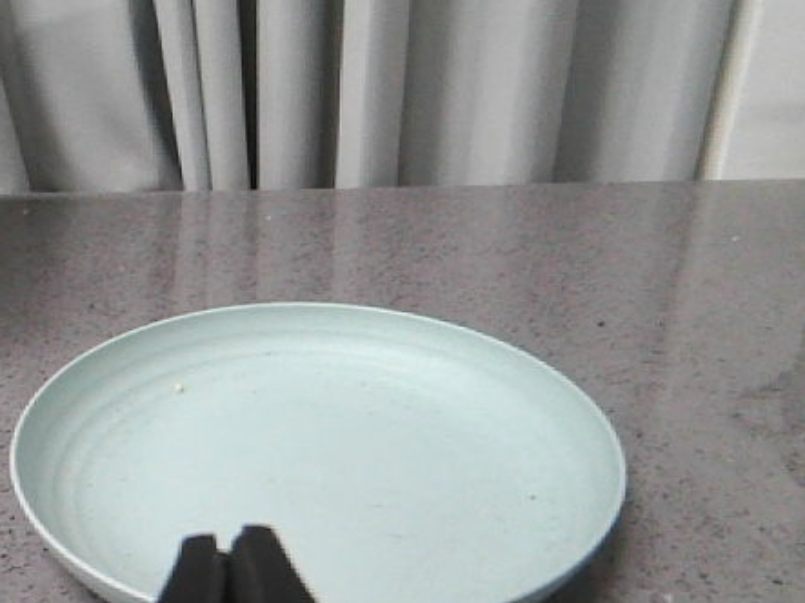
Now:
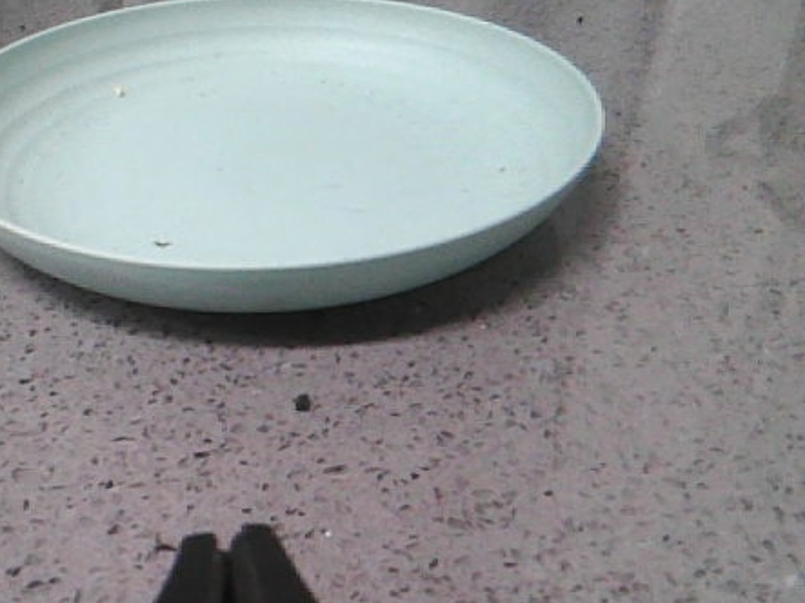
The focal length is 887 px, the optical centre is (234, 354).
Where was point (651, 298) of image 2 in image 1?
out of view
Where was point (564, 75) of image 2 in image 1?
[587, 414]
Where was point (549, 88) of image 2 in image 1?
[574, 422]
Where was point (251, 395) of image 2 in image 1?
out of view
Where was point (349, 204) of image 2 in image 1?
[391, 528]
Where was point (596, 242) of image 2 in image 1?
[624, 585]
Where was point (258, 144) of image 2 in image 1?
[306, 453]
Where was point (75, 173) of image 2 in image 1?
[138, 477]
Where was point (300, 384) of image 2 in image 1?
out of view
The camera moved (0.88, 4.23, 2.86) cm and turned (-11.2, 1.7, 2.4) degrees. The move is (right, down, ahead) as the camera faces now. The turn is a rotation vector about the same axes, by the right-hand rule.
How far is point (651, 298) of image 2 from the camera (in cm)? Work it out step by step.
Same point in image 1: out of view, so can't triangulate
Depth by eye ≈ 23.0 cm
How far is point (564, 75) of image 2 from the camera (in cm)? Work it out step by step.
Same point in image 1: (587, 414)
Lens distortion: small
With the camera's turn undone = (587, 414) rotated by (11.2, -1.7, -2.4) degrees = (558, 226)
Parallax in y = 226 - 75 = 151 px
Pixels from centre = 226 - 354 = -128 px
Depth = (focal length * move down - pixels from centre * move ahead) / parallax = (887 * 4.23 - (-128) * 2.86) / 151 = (3752.01 - (-366.08)) / 151 = 4118.09 / 151 = 27.3 cm
